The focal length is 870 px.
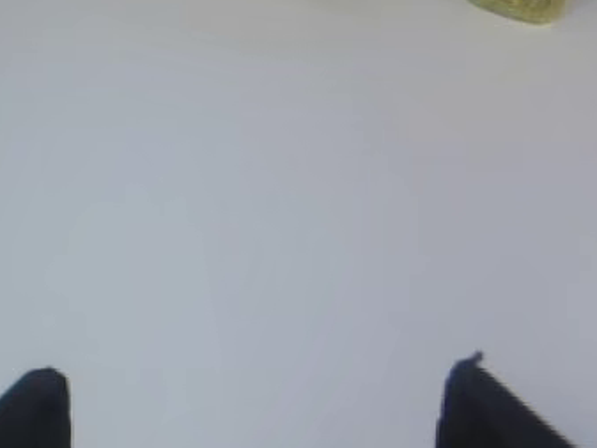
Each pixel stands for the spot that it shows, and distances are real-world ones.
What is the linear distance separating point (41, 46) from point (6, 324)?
0.162 m

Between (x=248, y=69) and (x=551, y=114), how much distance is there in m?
0.159

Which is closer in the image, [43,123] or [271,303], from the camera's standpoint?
[271,303]

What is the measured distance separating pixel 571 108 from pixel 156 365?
0.838 feet

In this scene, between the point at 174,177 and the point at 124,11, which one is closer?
the point at 174,177

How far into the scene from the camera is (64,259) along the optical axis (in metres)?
0.387

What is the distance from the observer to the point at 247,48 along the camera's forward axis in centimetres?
46.7

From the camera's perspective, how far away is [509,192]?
43.3cm

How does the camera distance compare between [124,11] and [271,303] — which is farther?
[124,11]

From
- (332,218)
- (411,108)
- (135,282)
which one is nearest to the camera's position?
(135,282)

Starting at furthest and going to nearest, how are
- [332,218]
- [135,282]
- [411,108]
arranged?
[411,108] → [332,218] → [135,282]

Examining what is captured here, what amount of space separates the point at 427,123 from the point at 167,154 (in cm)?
13.5

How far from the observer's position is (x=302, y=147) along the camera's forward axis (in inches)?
17.12

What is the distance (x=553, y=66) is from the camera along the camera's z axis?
1.580 feet

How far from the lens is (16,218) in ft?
1.298

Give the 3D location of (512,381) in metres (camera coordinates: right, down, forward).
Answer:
(0.090, 0.066, 0.379)

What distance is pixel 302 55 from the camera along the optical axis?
0.468 metres

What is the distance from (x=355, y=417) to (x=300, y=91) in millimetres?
176

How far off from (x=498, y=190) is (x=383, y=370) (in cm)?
11.5

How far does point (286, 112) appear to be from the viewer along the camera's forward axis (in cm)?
44.6

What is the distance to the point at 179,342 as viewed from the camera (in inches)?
14.63

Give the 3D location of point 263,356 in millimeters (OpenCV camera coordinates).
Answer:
(-15, 57, 372)

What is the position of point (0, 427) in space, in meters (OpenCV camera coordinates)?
(-0.034, 0.023, 0.097)
